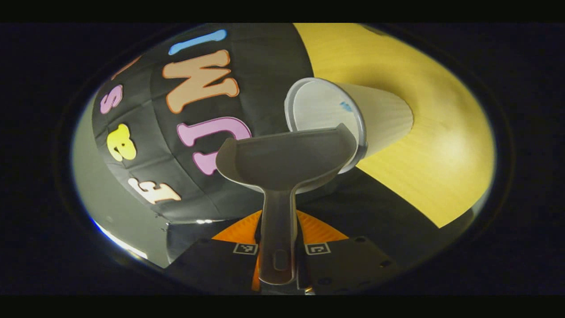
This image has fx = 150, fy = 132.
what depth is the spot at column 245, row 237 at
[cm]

8.6 cm or so.

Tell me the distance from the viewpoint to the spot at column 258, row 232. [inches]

The camera is 3.7 in from the spot at column 258, row 232.

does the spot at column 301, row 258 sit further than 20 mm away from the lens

yes

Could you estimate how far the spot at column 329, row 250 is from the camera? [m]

Around 0.061 m.

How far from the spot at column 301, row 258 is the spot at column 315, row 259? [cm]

~0.8 cm

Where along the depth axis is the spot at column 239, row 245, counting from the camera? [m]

The camera is 0.067 m from the spot at column 239, row 245.

